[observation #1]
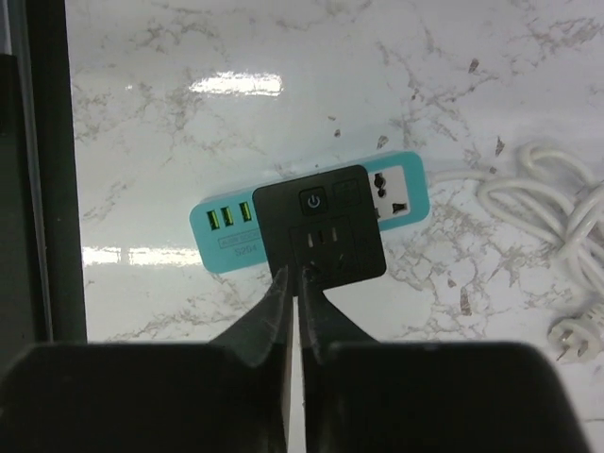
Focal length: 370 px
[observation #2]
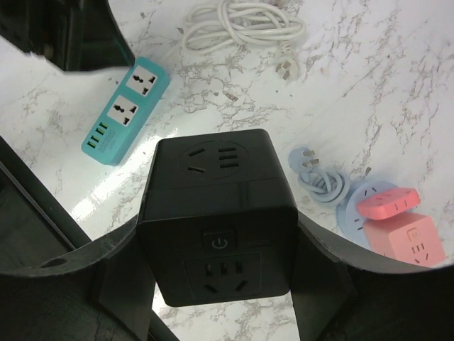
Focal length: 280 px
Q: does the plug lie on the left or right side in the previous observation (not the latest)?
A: right
